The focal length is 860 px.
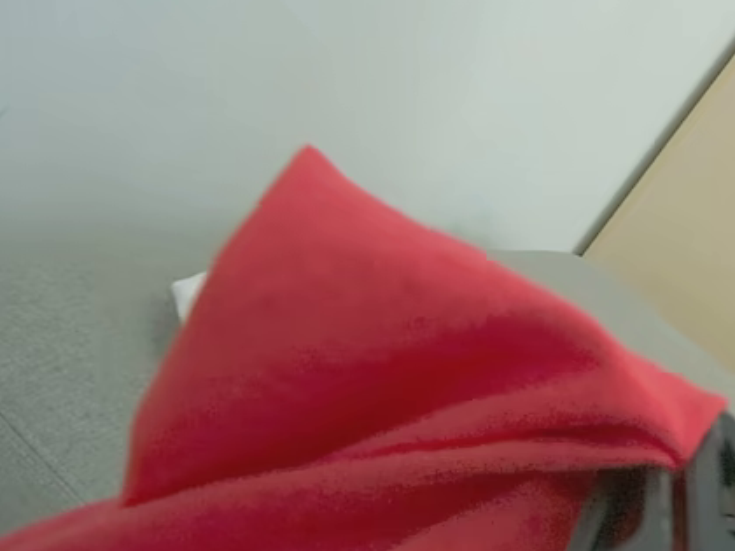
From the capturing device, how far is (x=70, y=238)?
0.822 m

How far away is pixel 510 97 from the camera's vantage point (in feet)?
3.723

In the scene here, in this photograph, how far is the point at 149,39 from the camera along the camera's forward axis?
2.437ft

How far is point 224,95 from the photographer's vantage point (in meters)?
0.826

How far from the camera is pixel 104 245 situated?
2.780ft

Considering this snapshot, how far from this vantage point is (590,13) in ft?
3.696

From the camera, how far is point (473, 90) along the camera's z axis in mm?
1070

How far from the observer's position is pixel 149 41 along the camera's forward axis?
2.444ft

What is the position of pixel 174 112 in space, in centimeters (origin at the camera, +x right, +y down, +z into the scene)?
(-14.8, -13.1, 80.3)

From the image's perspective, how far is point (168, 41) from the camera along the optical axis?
2.483 ft
